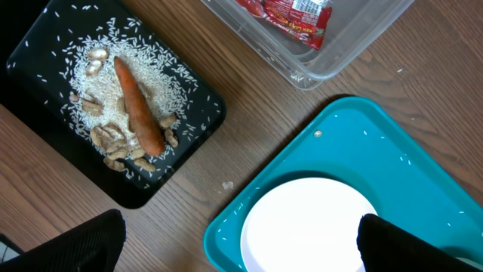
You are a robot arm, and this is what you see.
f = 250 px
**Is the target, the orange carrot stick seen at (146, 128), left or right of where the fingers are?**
Left!

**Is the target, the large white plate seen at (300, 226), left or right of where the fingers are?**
Right!

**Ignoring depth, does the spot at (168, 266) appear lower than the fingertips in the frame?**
Yes.

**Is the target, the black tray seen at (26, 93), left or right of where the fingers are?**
Left!

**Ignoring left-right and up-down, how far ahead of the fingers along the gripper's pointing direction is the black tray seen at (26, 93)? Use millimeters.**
238 millimeters or so.

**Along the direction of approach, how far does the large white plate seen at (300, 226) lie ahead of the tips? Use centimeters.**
Still 17.5 centimeters.

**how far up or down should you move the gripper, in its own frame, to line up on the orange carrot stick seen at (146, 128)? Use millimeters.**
Move 51 millimeters down.

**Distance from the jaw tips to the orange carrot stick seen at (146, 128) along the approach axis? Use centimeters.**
Something like 20.2 centimeters.

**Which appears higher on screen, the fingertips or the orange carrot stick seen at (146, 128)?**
The orange carrot stick seen at (146, 128) is higher in the picture.

